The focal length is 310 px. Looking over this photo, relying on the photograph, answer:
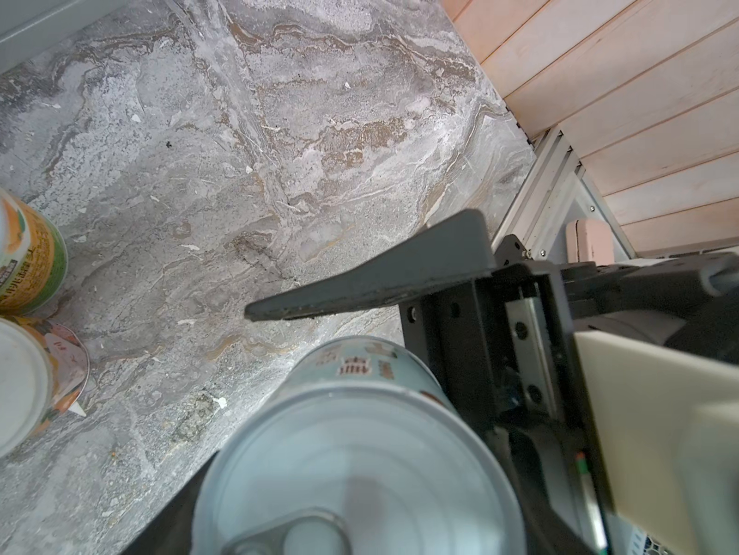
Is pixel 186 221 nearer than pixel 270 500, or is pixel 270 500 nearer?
pixel 270 500

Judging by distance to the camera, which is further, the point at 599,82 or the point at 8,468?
the point at 599,82

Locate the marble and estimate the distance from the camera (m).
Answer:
[253, 144], 0.275 m

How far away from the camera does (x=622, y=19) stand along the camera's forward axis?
406 millimetres

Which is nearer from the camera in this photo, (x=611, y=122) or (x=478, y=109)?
(x=478, y=109)

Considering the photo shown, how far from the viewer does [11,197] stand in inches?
6.04

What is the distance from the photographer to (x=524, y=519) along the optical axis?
2.74 inches

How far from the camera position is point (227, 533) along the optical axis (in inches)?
2.62

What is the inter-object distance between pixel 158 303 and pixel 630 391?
26.9 centimetres

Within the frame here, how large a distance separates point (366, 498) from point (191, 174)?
0.260 metres

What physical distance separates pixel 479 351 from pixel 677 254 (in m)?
0.659

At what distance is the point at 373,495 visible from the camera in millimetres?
71

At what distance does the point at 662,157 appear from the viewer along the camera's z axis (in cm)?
48.1

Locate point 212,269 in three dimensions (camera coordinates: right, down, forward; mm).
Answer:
(-128, -6, 246)

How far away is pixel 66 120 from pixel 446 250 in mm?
280

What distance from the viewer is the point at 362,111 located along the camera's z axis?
1.105ft

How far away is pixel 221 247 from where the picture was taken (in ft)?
0.827

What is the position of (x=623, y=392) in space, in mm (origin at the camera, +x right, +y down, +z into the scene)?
(72, 30, 92)
